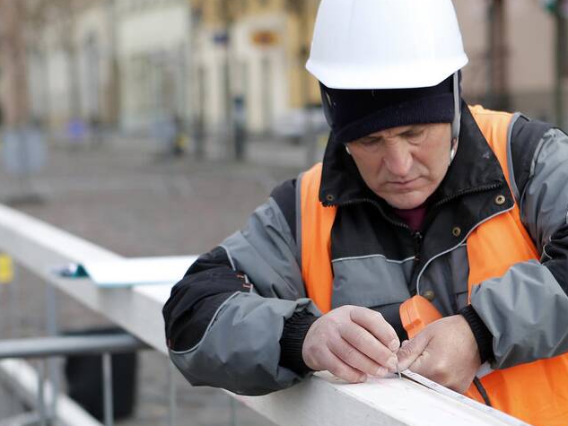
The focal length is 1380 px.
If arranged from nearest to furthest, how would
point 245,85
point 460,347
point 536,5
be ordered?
point 460,347, point 536,5, point 245,85

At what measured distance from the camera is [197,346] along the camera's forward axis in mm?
2202

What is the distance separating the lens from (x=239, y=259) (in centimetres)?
240

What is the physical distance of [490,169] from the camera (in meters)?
2.20

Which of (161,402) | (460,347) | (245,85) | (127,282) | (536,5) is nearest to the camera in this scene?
(460,347)

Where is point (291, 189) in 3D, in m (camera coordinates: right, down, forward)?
(0.01, -0.04, 2.44)

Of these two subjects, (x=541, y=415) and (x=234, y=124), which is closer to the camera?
(x=541, y=415)

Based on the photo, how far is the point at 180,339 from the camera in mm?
2261

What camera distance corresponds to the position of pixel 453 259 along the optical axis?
86.4 inches

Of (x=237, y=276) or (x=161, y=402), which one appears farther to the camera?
(x=161, y=402)

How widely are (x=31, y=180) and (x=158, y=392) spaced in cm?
2093

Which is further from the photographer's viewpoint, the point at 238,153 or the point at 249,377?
the point at 238,153

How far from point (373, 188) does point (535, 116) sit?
2668cm

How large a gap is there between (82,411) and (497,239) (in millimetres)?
4152

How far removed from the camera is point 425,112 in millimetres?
2157

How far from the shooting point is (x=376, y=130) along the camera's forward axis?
2.16 m

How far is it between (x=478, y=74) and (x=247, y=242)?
2902 centimetres

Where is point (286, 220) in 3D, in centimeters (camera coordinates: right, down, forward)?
(0, 1, 240)

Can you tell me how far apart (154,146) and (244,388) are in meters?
42.2

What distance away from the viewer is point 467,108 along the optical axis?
2.28 metres

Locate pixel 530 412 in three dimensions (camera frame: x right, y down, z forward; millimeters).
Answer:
(382, 309, 2130)

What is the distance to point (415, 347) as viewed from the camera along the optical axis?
2.03 metres

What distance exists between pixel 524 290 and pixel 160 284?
1.17 metres
